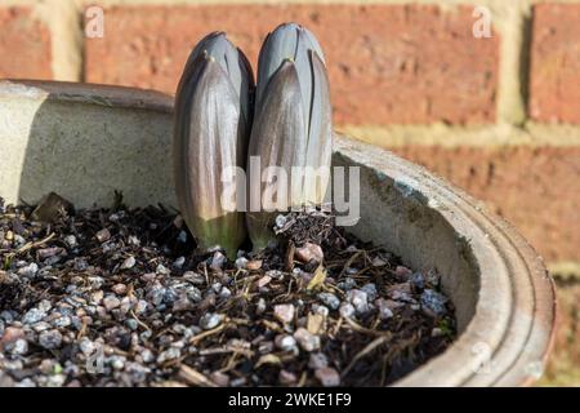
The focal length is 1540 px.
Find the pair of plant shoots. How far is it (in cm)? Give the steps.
Location: (249, 132)
Edges: (210, 248), (285, 23)
Size in the image = sqrt((285 - 210)^2 + (248 - 23)^2) = 237 px
Physical size ≈ 9.1 cm
Distance = focal length * physical size / size in the image = 1540 * 9.1 / 237 = 59.1 cm
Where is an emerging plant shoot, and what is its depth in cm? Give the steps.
Location: (290, 129)
Edges: (264, 245), (298, 26)
Size in the image = sqrt((298 - 264)^2 + (245 - 26)^2) = 222 px
Physical size ≈ 8.5 cm
Distance = focal length * physical size / size in the image = 1540 * 8.5 / 222 = 59.0 cm
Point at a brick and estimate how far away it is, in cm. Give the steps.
Location: (352, 47)
Edges: (89, 39), (495, 70)
Size in the image = sqrt((495 - 89)^2 + (70 - 39)^2) = 407 px
Physical size ≈ 21.4 cm
Distance = focal length * physical size / size in the image = 1540 * 21.4 / 407 = 81.0 cm
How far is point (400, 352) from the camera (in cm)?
52.9
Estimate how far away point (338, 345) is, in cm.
53.8
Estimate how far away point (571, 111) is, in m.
0.815
